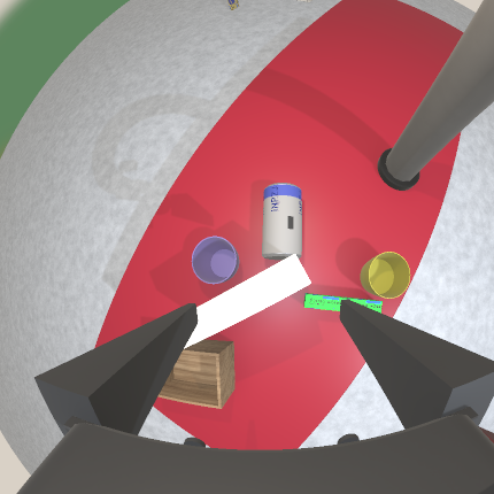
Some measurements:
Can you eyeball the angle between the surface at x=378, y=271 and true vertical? 90°
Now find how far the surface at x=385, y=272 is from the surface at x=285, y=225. 0.199 m
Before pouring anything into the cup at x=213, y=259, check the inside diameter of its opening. 0.074 m
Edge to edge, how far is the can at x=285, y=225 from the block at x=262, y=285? 0.009 m
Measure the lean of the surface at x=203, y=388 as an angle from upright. 2°
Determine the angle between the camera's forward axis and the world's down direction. 15°
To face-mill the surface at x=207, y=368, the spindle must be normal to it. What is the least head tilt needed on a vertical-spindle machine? 0°
